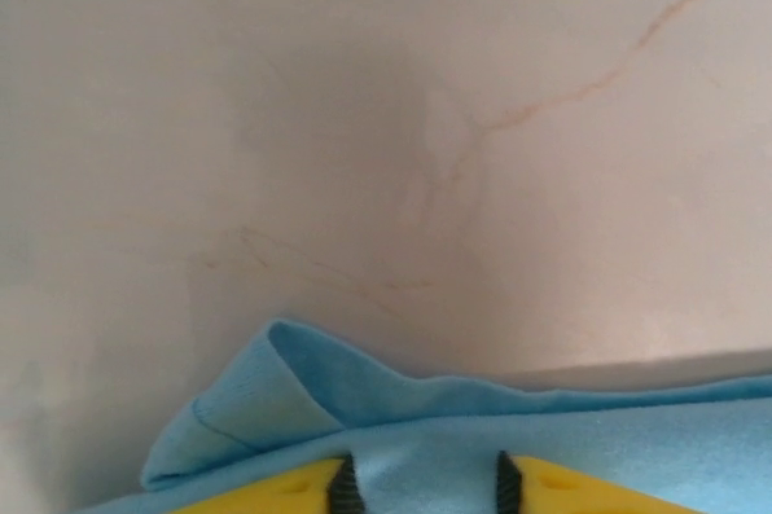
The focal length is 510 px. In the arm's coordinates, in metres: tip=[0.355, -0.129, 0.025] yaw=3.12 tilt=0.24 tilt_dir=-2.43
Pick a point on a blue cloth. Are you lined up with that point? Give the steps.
Blue cloth: pixel (735, 449)
Where the gripper would land: (423, 482)
Offset right in the image ≈ 0.058 m
Offset up in the image ≈ 0.005 m
Image right, in the arm's axes = (cos(yaw), sin(yaw)) = (cos(3.12), sin(3.12)) = (-1.000, 0.022)
Image up, in the arm's axes = (-sin(yaw), cos(yaw)) = (-0.022, -1.000)
Move = offset right * image right + offset up * image up = 0.058 * (-1.000, 0.022) + 0.005 * (-0.022, -1.000) = (-0.058, -0.004) m
Target = tip + move = (0.355, -0.129) + (-0.058, -0.004) = (0.297, -0.133) m
Distance to move = sqrt((-0.058)^2 + (-0.004)^2) = 0.058 m
Lined up (within 0.02 m)? 0.058 >= 0.02, so no
